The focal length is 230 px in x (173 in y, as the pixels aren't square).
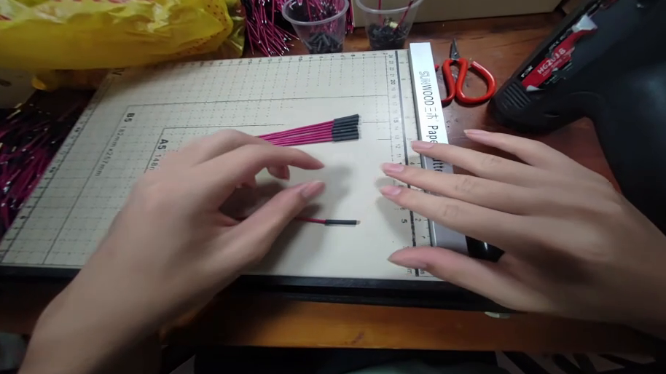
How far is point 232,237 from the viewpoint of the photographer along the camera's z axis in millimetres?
112

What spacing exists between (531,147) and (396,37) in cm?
21.4

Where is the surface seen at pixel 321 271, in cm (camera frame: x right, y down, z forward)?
(-0.6, 6.6, 14.7)

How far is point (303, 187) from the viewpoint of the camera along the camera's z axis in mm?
133

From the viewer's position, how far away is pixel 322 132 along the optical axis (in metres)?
0.170

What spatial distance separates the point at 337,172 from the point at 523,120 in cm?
16.4

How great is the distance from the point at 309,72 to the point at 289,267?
205mm

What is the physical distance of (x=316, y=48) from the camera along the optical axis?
0.757ft

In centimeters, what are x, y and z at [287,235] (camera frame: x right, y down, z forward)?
(-2.8, 4.0, 15.5)

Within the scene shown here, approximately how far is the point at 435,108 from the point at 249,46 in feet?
0.881

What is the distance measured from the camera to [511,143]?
0.380 feet

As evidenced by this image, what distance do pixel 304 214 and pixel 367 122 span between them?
101 millimetres

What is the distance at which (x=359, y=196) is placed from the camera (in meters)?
0.154

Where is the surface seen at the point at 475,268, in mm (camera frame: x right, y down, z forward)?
(63, 47, 101)

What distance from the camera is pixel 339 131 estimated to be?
0.166 metres

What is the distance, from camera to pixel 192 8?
0.173 meters

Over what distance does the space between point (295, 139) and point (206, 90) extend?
11.6cm

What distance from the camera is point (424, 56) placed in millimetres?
167
